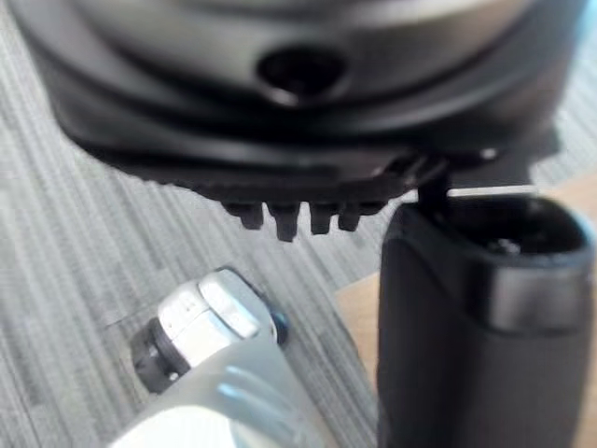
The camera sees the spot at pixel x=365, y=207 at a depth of 0.094m.
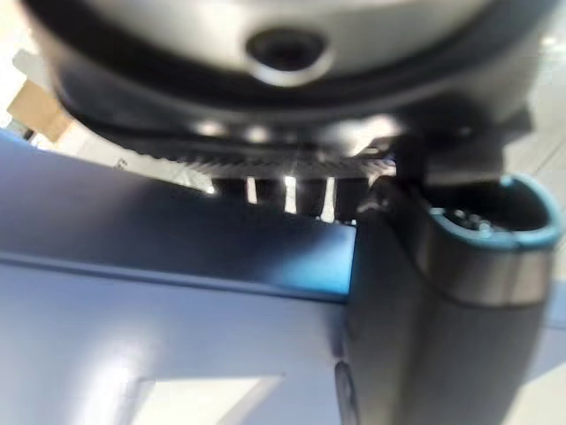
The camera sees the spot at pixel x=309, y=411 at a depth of 0.114m.
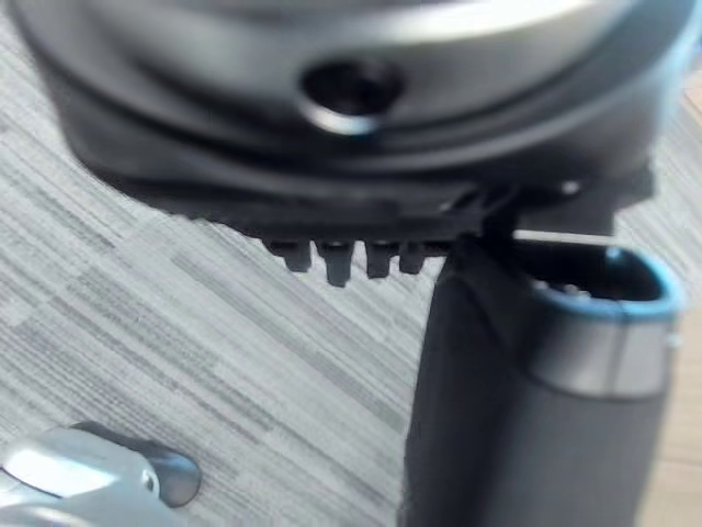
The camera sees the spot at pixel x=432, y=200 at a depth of 0.054m.
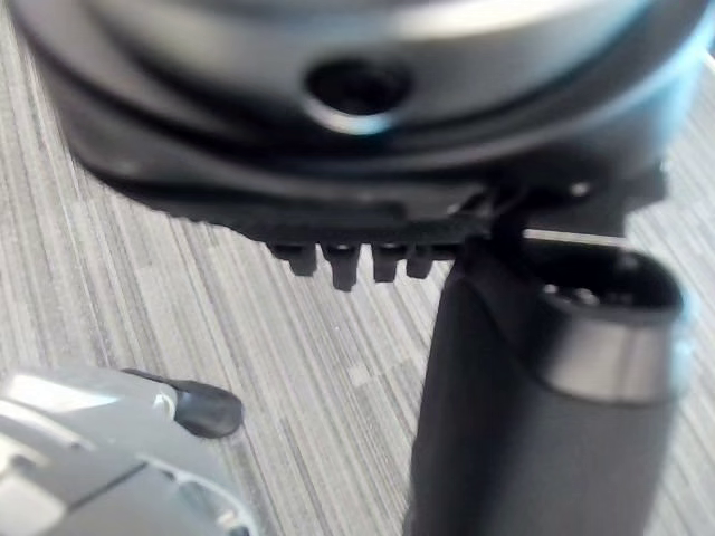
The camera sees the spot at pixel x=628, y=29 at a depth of 0.037m.
